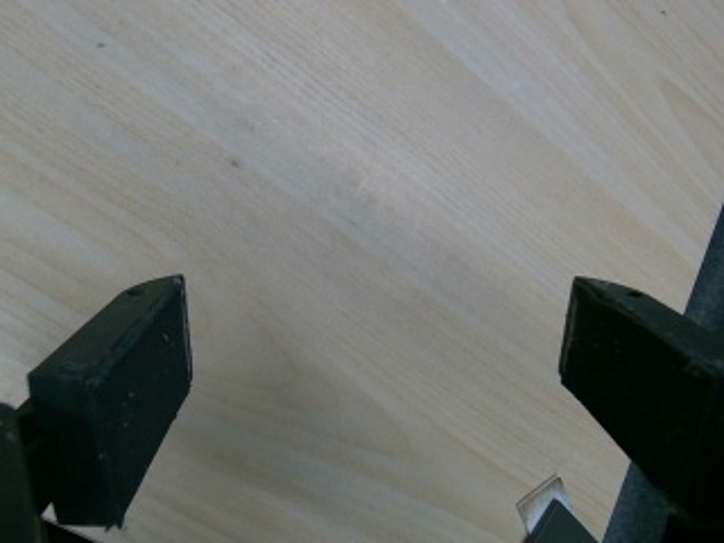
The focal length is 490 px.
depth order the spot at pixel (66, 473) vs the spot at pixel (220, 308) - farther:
The spot at pixel (220, 308)
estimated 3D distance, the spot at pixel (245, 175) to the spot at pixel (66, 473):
9.2 centimetres
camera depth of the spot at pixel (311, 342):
14.1 centimetres
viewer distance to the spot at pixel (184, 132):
13.1 centimetres
